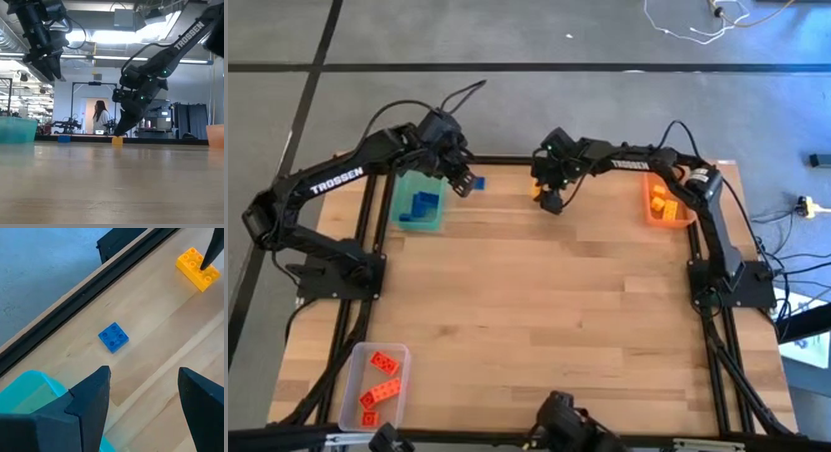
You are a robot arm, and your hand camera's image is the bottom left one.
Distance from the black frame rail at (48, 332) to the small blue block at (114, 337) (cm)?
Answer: Roughly 10.3 centimeters in a straight line.
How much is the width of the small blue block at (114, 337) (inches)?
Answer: 1.3 inches, roughly.
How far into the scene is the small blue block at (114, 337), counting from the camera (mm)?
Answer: Around 291 millimeters.
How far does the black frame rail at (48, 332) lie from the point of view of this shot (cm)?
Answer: It's roughly 30.8 centimeters from the lens.
